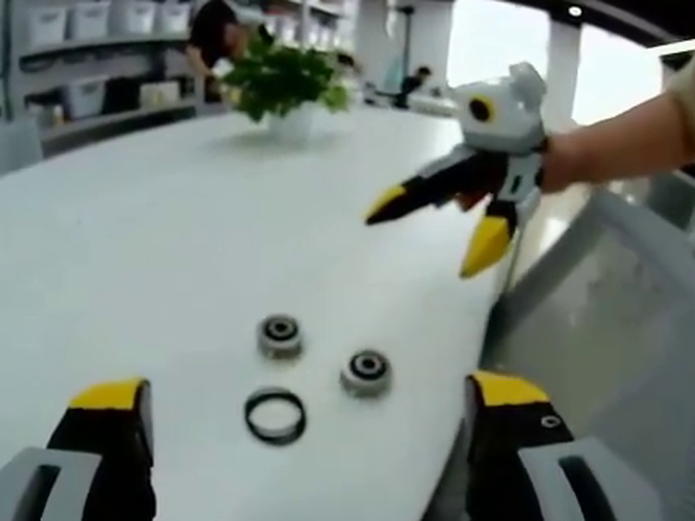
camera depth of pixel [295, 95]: 78.7 cm
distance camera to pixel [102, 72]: 173.6 cm
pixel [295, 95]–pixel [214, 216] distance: 47.8 cm
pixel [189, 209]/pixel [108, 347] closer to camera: pixel [108, 347]
